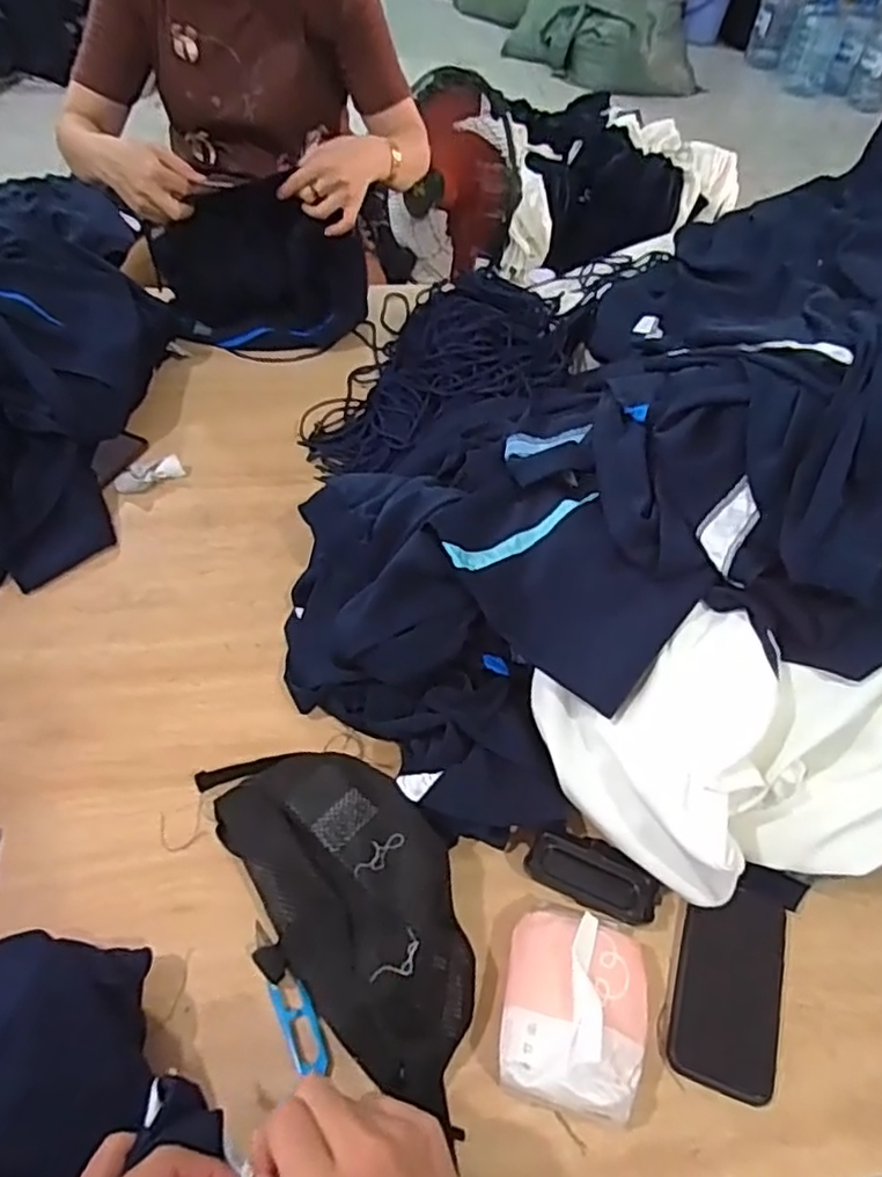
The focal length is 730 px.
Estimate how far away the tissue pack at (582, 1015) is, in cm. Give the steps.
Edges: (573, 913), (574, 1113)
True size across the line of sight ~ 14.8 cm
Size in the image = sqrt((574 - 573)**2 + (1113 - 913)**2) = 200 px
Distance = focal length * true size / size in the image = 730 * 14.8 / 200 = 54.0 cm
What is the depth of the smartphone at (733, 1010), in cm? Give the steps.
Edges: (742, 889), (724, 1095)
True size across the line of sight ~ 16.2 cm
Size in the image = sqrt((742 - 724)**2 + (1095 - 889)**2) = 207 px
Distance = focal length * true size / size in the image = 730 * 16.2 / 207 = 57.1 cm
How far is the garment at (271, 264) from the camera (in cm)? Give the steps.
Edges: (153, 262), (366, 262)
True size across the line of sight ~ 29.6 cm
Size in the image = 366 - 153 = 213 px
Distance = focal length * true size / size in the image = 730 * 29.6 / 213 = 101.4 cm
